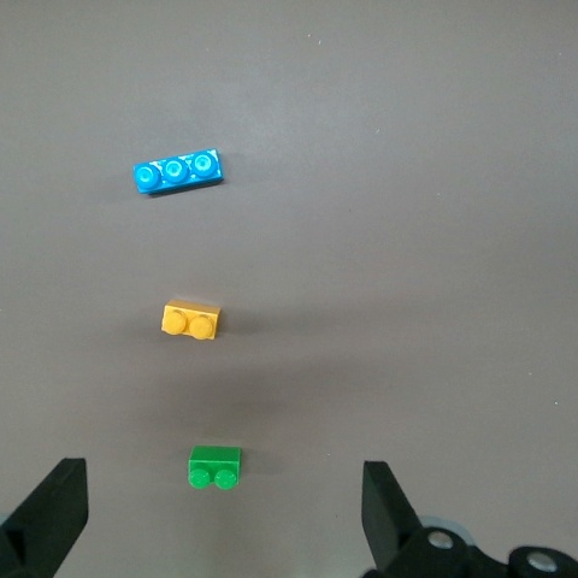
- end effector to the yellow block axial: 37.8 cm
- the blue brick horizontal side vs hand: Left
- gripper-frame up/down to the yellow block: Up 0.1 cm
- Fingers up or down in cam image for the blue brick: Up
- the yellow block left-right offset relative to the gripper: Left 7.3 cm
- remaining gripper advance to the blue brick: 35.9 cm
